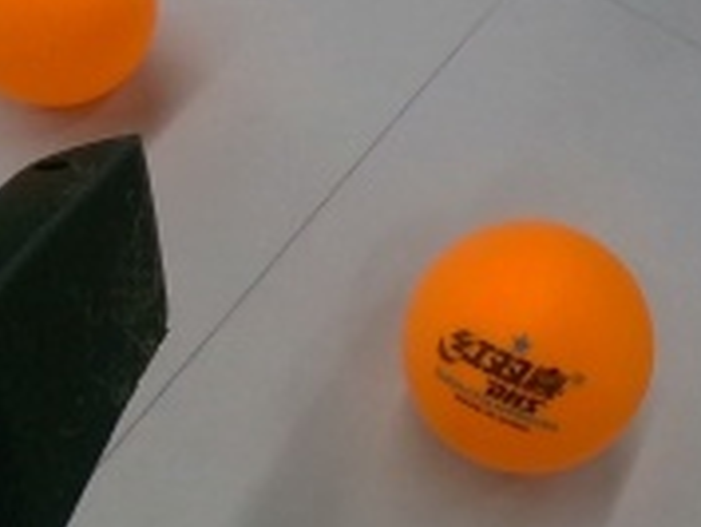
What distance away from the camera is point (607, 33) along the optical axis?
0.200 metres

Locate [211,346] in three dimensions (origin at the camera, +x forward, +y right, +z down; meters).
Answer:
(0.157, -0.024, 0.015)

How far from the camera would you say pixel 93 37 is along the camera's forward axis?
0.522 ft

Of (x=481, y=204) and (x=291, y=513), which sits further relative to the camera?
(x=481, y=204)

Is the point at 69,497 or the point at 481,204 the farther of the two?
the point at 481,204

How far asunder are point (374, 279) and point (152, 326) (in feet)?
0.219

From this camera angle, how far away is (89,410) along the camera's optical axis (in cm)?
8.7

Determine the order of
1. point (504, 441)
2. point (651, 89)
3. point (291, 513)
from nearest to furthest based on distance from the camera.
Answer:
point (504, 441), point (291, 513), point (651, 89)

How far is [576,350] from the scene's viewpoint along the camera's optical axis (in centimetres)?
11.8

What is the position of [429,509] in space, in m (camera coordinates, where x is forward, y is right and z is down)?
(0.144, 0.014, 0.041)

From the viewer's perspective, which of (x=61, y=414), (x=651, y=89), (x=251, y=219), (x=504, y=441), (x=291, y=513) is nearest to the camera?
(x=61, y=414)

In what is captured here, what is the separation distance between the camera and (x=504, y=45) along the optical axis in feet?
0.645

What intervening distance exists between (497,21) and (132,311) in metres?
0.133

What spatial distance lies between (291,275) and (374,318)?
0.018m

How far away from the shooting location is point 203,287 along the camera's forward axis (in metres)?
0.163

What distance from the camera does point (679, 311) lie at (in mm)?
163

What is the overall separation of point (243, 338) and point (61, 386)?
7.7 centimetres

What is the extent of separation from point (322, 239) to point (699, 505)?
0.085 metres

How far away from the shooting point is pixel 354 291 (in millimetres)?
164

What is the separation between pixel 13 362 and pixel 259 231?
98mm

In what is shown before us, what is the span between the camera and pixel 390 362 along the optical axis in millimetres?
157

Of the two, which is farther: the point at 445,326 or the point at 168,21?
the point at 168,21

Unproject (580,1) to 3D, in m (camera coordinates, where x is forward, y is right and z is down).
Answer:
(0.205, 0.057, -0.064)
